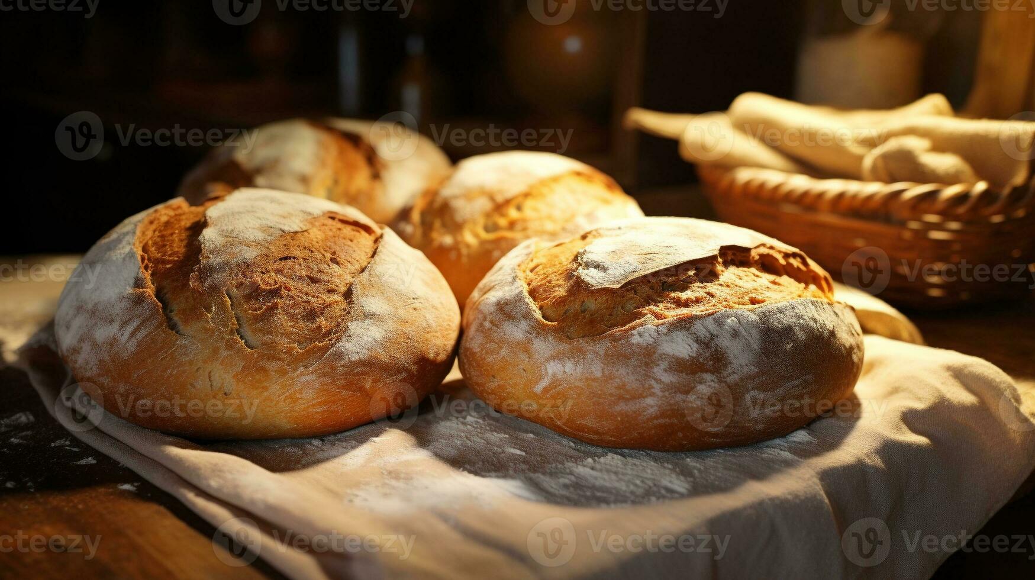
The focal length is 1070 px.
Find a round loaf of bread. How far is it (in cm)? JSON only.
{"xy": [257, 319], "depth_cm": 50.8}
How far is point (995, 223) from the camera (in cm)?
64.9
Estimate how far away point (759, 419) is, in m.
0.486
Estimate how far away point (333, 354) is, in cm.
50.5
